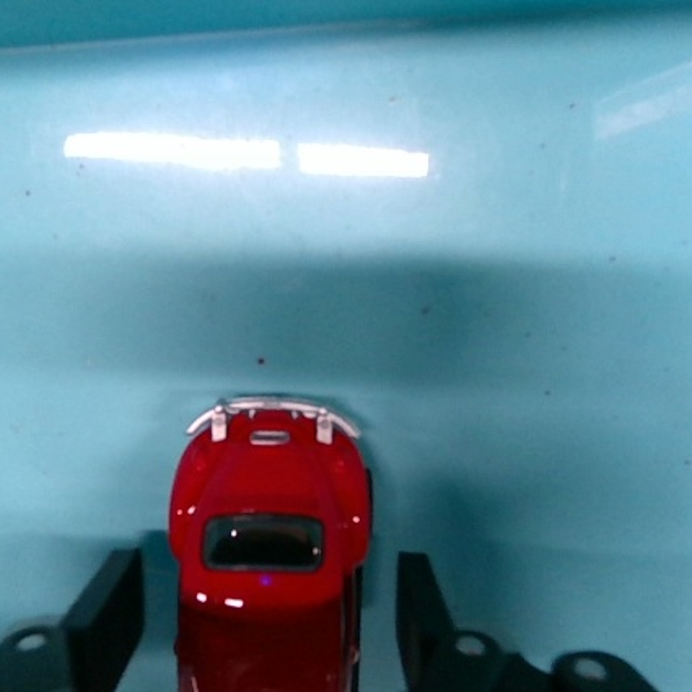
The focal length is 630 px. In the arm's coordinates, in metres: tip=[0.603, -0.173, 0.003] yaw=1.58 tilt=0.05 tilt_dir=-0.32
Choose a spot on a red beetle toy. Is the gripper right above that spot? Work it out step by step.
Red beetle toy: pixel (269, 588)
Going straight down, the gripper lands at: (273, 583)
Offset right in the picture ≈ 0.002 m
Offset up in the picture ≈ 0.020 m
Picture right, in the arm's axes = (cos(yaw), sin(yaw)) = (cos(1.58), sin(1.58)) = (-0.009, 1.000)
Picture up, in the arm's axes = (-sin(yaw), cos(yaw)) = (-1.000, -0.009)
Move = offset right · picture right + offset up · picture up = 0.002 · (-0.009, 1.000) + 0.020 · (-1.000, -0.009) = (-0.020, 0.002) m
Target = tip + move = (0.603, -0.173) + (-0.020, 0.002) = (0.583, -0.171) m
Distance to move = √((-0.020)² + 0.002²) = 0.02010 m
Lined up (within 0.02 m)? 0.02010 ≥ 0.02, so no
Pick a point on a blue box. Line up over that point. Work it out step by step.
Blue box: pixel (523, 285)
Going straight down, the gripper lands at: (273, 583)
Offset right in the picture ≈ 0.061 m
Offset up in the picture ≈ 0.076 m
Picture right, in the arm's axes = (cos(yaw), sin(yaw)) = (cos(1.58), sin(1.58)) = (-0.009, 1.000)
Picture up, in the arm's axes = (-sin(yaw), cos(yaw)) = (-1.000, -0.009)
Move = offset right · picture right + offset up · picture up = 0.061 · (-0.009, 1.000) + 0.076 · (-1.000, -0.009) = (-0.077, 0.060) m
Target = tip + move = (0.603, -0.173) + (-0.077, 0.060) = (0.526, -0.113) m
Distance to move = √((-0.077)² + 0.060²) = 0.098 m
Lined up to begin with (within 0.02 m)? 0.098 ≥ 0.02, so no
